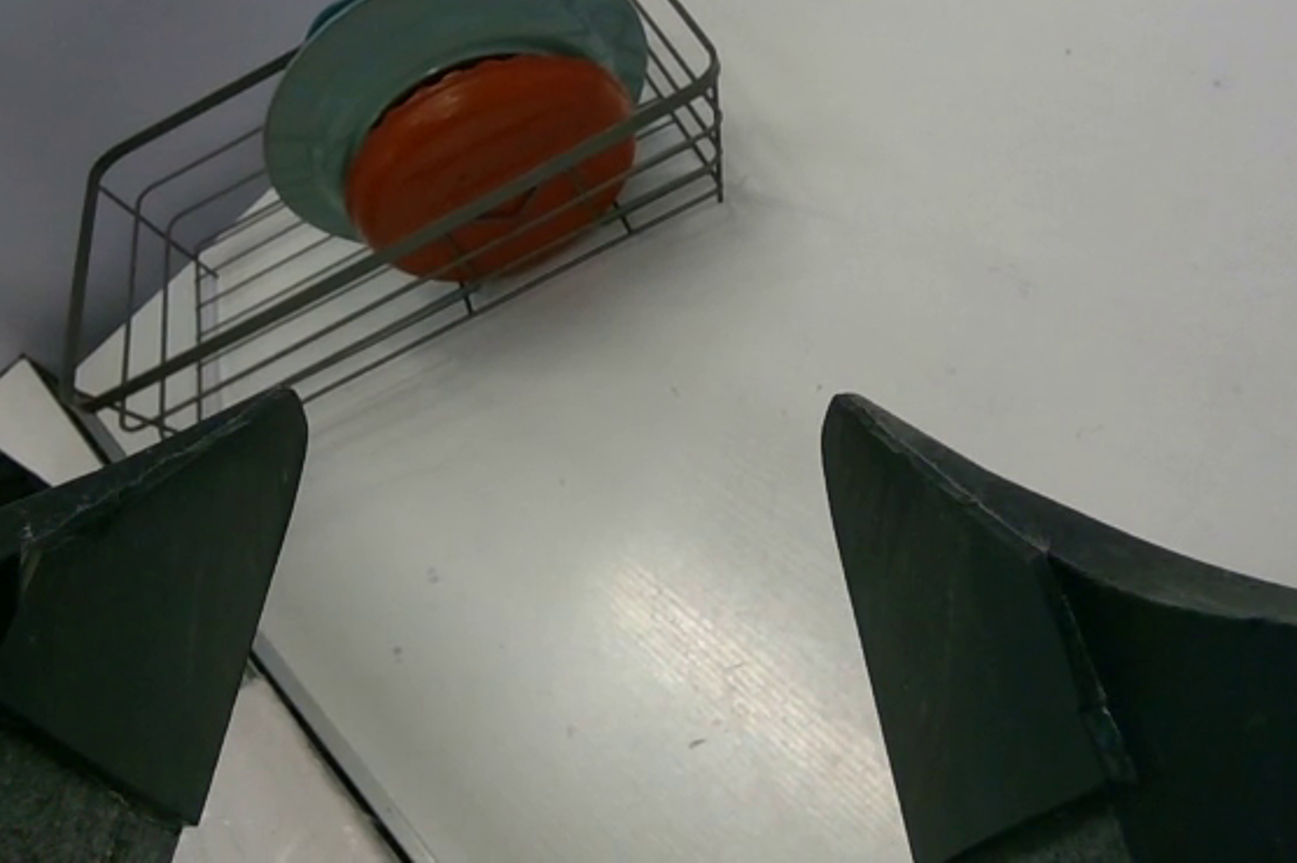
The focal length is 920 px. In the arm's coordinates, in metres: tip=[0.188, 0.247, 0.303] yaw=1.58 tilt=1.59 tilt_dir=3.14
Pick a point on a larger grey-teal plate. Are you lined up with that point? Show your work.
Larger grey-teal plate: pixel (327, 117)
Spot straight below the gripper: (855, 809)
Offset right in the picture ~ -0.176 m
Offset up in the picture ~ 0.284 m
Picture right, in the arm's axes = (cos(yaw), sin(yaw)) = (cos(1.58), sin(1.58)) = (-0.009, 1.000)
Picture up, in the arm's axes = (-sin(yaw), cos(yaw)) = (-1.000, -0.009)
Move = offset right * picture right + offset up * picture up = -0.176 * (-0.009, 1.000) + 0.284 * (-1.000, -0.009) = (-0.282, -0.179) m
New position = tip + move = (0.188, 0.247) + (-0.282, -0.179) = (-0.094, 0.068) m
Length of the move = sqrt((-0.282)**2 + (-0.179)**2) = 0.334 m
Lined up (within 0.02 m)? 0.334 >= 0.02, so no
